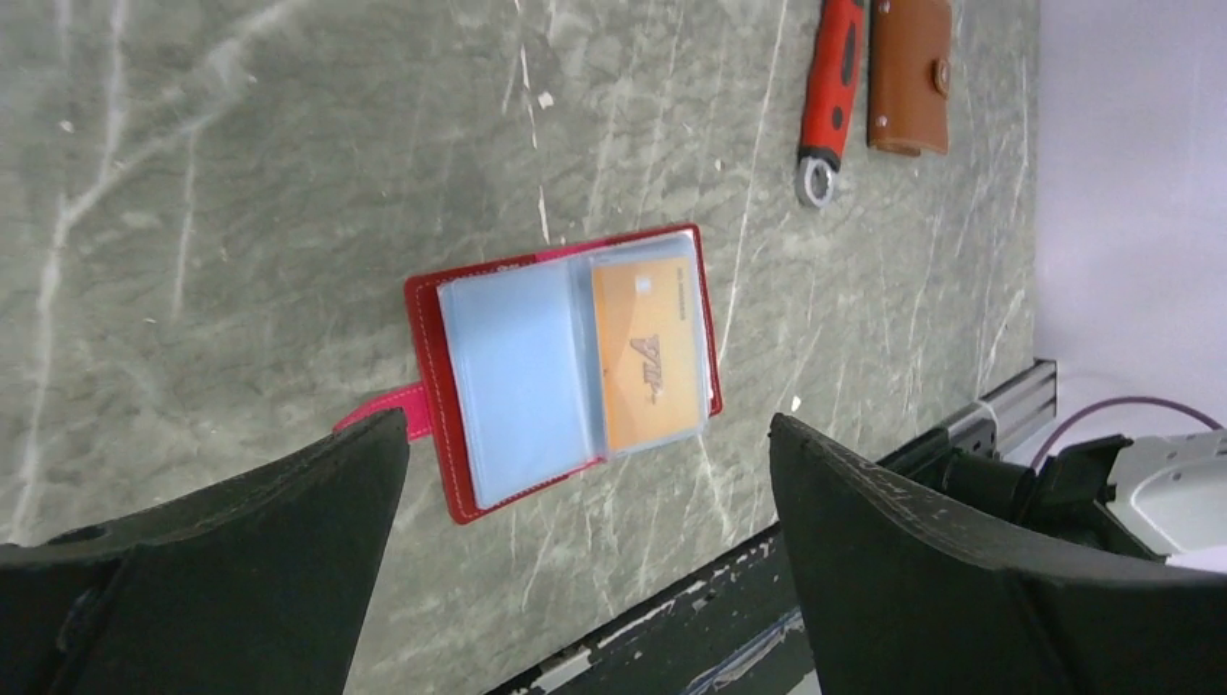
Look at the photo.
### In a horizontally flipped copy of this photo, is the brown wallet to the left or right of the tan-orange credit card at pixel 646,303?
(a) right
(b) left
b

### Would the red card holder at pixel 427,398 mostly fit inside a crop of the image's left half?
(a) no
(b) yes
b

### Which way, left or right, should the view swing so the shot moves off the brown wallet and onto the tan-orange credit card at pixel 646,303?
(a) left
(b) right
a

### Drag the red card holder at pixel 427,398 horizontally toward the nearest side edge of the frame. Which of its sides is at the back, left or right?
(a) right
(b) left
a

